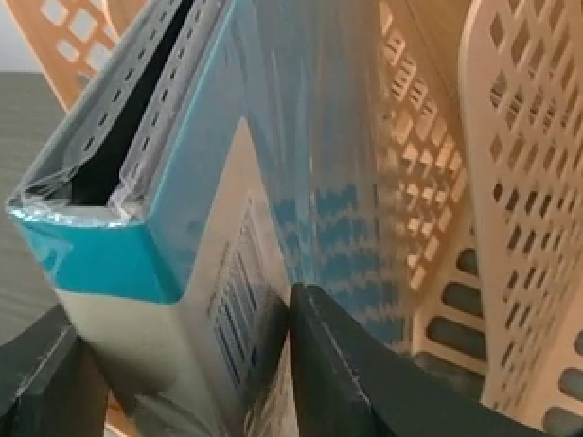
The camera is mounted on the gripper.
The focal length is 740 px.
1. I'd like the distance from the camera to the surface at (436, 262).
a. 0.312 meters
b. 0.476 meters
b
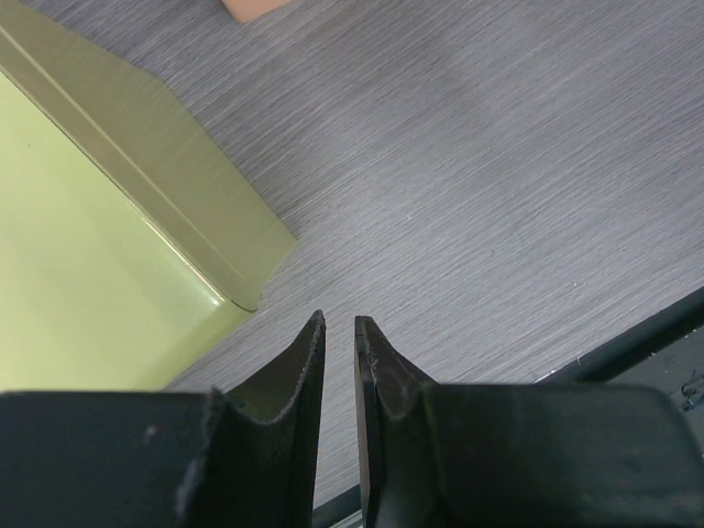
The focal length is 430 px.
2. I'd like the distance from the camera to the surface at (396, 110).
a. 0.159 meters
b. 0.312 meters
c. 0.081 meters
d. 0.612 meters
b
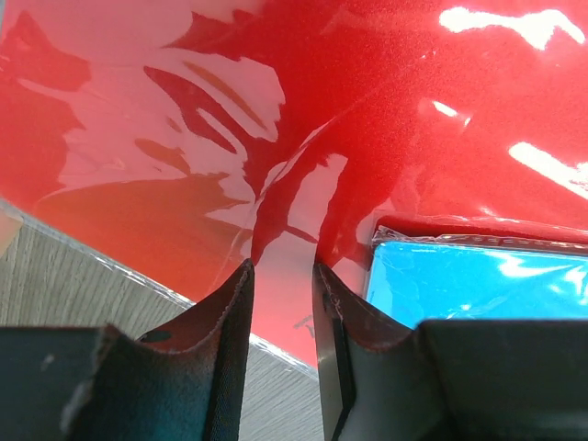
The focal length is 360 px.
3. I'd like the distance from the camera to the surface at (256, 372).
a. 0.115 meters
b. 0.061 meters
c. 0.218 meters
c
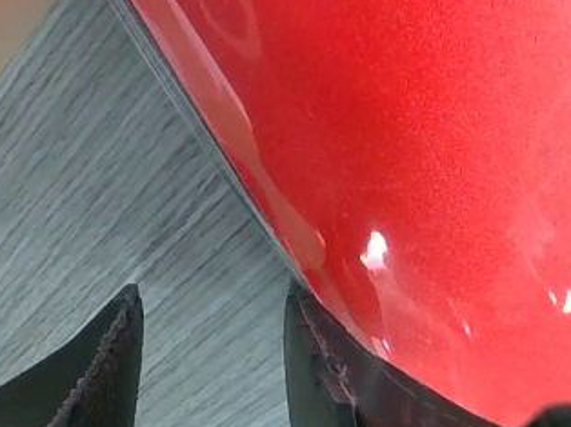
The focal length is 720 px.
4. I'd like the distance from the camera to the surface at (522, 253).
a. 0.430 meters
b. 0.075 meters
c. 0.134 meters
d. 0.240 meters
c
